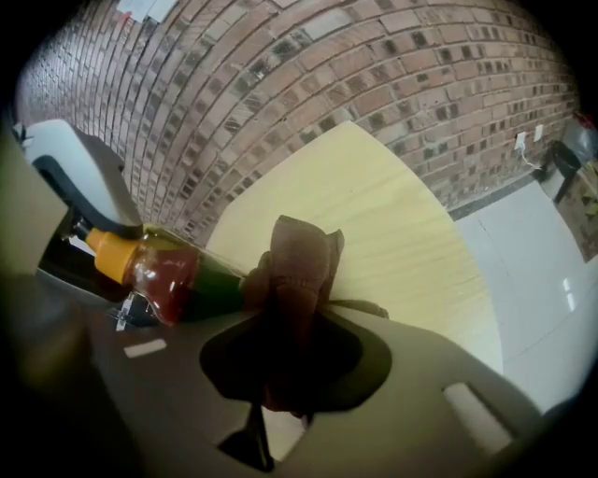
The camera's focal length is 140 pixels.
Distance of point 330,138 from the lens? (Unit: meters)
0.318 meters, roughly.
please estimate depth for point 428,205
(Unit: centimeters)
I'd estimate 10.0 centimeters.
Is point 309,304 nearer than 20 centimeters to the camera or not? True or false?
True
